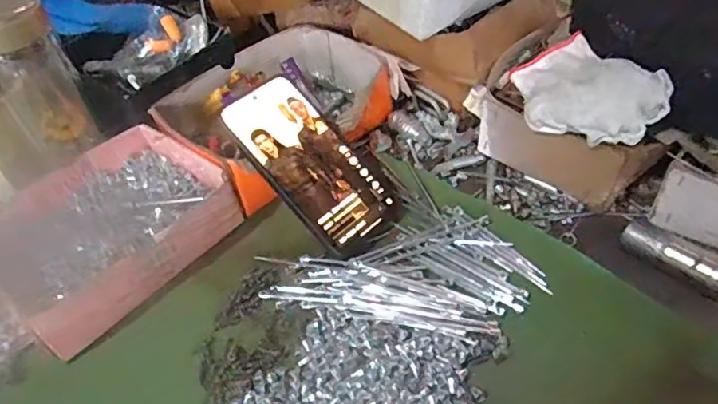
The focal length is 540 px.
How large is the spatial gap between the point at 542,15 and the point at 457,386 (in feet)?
1.158

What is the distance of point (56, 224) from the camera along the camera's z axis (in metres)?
0.462

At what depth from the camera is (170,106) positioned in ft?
1.758

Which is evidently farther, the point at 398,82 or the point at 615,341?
the point at 398,82

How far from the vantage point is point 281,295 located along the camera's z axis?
0.413 metres

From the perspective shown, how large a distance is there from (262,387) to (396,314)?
0.345 feet

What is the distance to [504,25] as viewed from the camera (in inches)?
18.96

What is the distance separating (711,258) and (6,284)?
1.717 feet

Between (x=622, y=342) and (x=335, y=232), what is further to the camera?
(x=335, y=232)

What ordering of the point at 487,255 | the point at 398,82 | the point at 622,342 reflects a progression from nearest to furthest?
the point at 622,342 → the point at 487,255 → the point at 398,82

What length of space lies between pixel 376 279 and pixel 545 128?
0.569 ft

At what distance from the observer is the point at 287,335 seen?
39.0cm

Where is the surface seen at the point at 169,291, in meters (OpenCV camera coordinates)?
(-0.152, 0.072, 0.436)

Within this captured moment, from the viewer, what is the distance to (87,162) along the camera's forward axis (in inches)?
19.30

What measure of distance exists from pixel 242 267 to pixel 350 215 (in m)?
0.098

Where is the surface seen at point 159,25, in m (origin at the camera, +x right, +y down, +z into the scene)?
(-0.204, -0.181, 0.559)

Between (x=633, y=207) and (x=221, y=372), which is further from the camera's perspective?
(x=633, y=207)

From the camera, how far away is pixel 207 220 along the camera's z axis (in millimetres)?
428

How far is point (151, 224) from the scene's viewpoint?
1.467 feet

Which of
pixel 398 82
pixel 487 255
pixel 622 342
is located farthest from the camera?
pixel 398 82

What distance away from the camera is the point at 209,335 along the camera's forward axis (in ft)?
1.306

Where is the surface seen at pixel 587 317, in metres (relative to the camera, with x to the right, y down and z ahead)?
(0.160, 0.081, 0.382)

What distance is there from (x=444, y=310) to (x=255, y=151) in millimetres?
193
